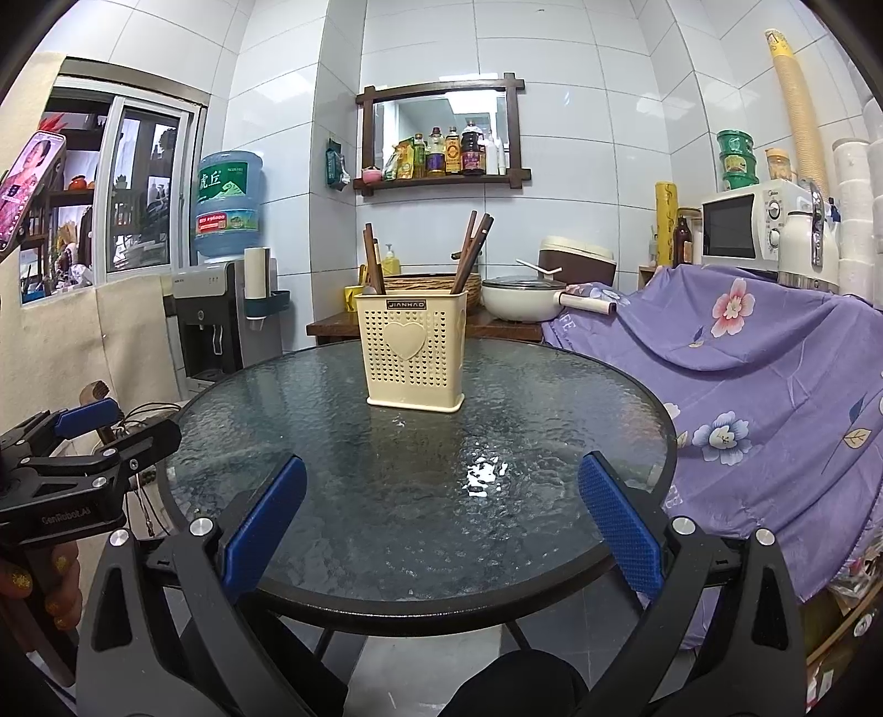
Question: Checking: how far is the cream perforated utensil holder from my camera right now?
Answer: about 42.7cm

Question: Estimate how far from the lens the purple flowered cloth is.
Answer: about 74.3cm

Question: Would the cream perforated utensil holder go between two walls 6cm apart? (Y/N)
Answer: N

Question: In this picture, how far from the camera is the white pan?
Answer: about 97.8cm

